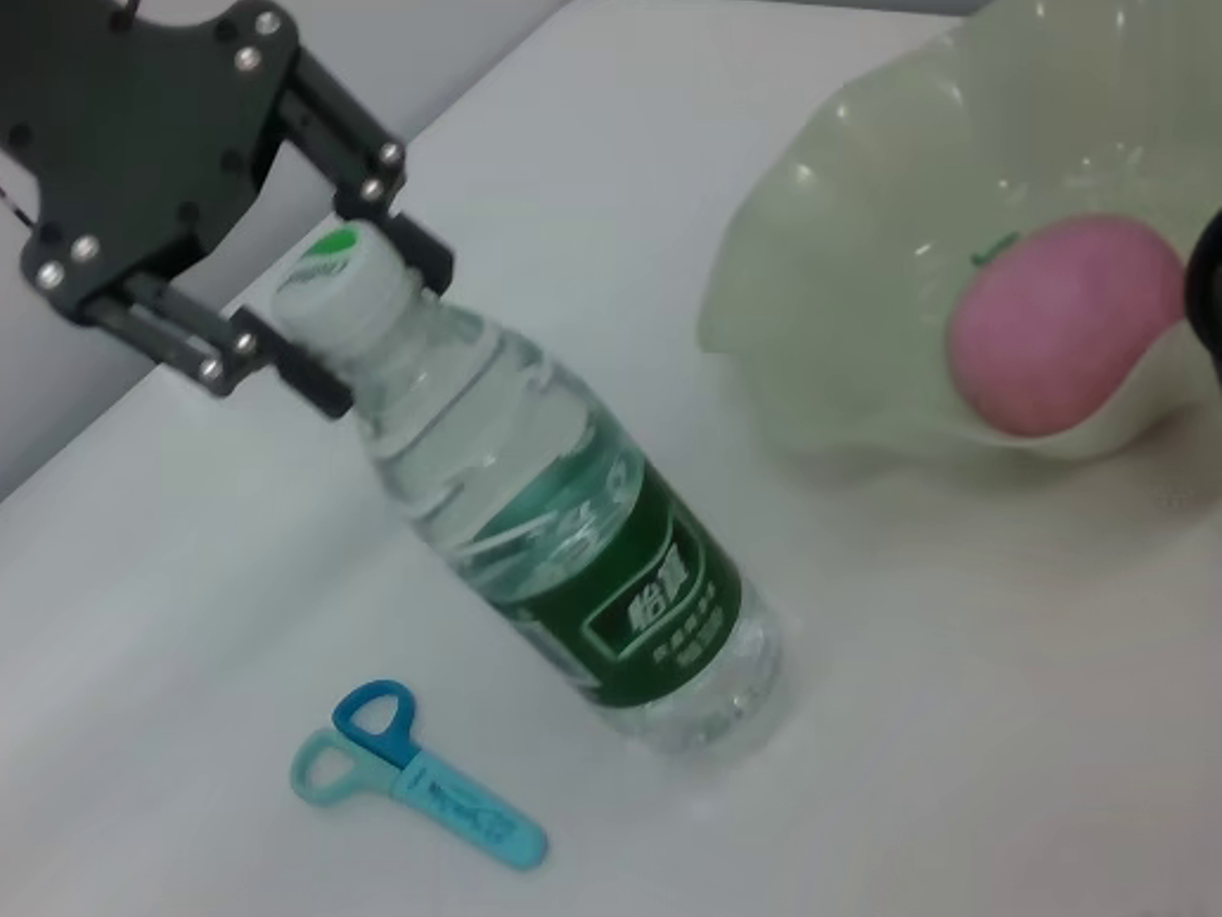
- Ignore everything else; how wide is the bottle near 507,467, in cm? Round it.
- 5 centimeters
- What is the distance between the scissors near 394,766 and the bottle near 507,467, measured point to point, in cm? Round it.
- 17 centimeters
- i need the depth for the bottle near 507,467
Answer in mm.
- 344 millimeters
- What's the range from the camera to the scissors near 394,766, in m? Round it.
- 0.48 meters
